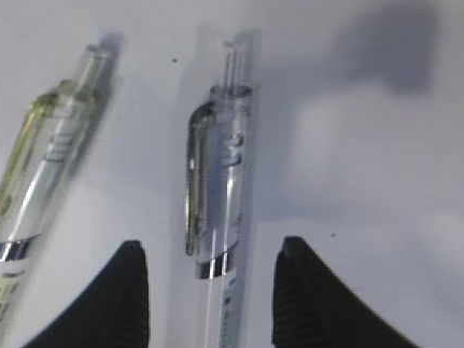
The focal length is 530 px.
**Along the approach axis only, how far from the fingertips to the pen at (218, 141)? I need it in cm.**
2.2

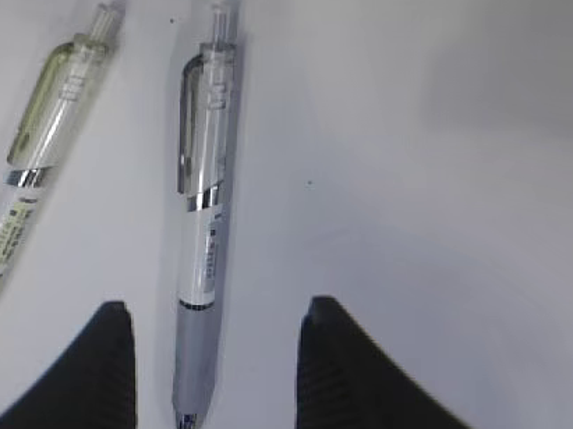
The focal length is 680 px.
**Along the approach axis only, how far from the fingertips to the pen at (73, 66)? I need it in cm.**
10.3

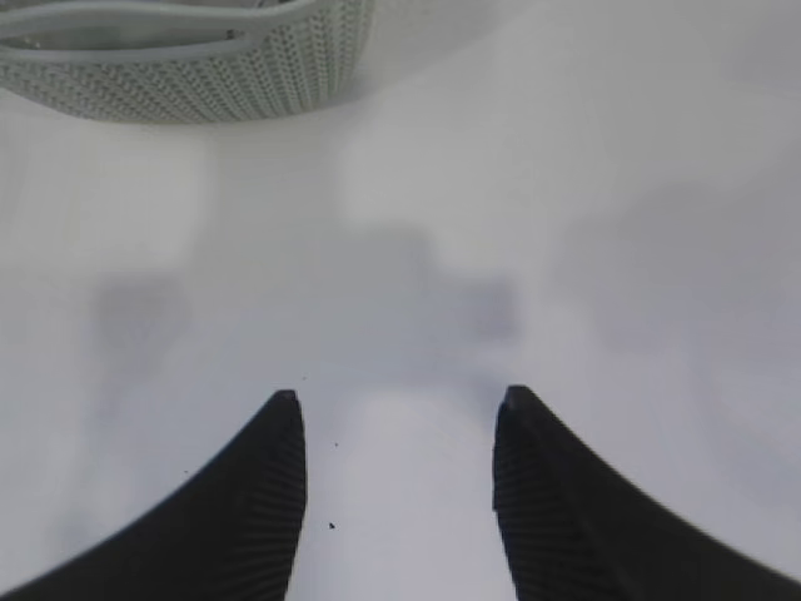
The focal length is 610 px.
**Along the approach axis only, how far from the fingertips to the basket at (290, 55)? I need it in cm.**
10.2

